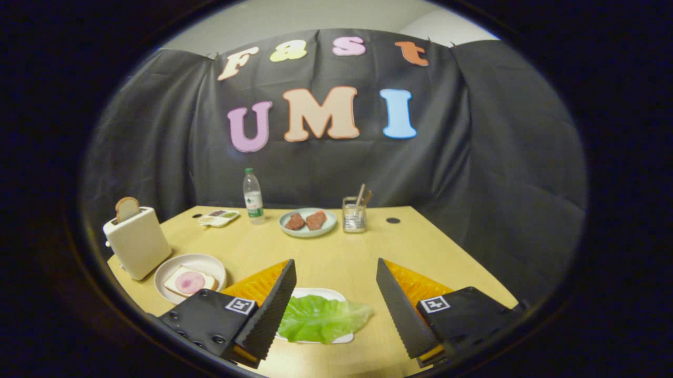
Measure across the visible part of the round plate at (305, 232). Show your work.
Real size ≈ 21.6 cm
Edge pixels: (278, 222), (336, 222)
Size in the image = 336 - 278 = 58 px
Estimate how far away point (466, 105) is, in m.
0.67
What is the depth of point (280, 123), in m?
0.78
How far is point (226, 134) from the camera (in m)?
0.79
